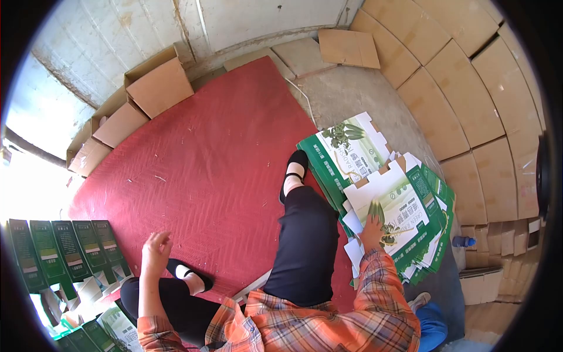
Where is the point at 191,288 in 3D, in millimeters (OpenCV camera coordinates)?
(-303, 403, 493)

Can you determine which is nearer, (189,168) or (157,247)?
(157,247)

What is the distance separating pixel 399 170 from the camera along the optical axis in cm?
73.0

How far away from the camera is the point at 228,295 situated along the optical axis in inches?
25.23

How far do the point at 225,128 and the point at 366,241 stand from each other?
2.425ft

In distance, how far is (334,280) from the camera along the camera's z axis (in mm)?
676

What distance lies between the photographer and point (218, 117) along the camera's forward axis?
78.0 centimetres

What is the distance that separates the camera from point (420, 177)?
707 mm

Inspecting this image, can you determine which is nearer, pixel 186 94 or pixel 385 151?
pixel 186 94

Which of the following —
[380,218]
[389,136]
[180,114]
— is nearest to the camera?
[380,218]

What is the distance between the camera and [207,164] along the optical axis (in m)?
0.745

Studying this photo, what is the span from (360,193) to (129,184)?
109.1 centimetres

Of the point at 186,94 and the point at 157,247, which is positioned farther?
the point at 186,94

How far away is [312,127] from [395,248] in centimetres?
66.7

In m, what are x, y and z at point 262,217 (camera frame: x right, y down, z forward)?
(-0.057, 0.175, 0.726)

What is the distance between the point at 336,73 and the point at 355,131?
1.327 feet

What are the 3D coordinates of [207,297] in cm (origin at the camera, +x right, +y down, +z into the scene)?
(-31.7, 55.7, 63.7)

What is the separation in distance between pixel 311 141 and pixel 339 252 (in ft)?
1.676

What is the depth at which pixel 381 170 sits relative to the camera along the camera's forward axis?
2.421 feet

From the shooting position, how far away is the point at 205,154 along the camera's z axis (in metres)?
0.755

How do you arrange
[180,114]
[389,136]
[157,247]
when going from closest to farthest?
[157,247]
[180,114]
[389,136]

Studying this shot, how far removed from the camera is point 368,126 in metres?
0.836

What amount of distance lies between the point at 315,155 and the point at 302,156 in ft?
0.195
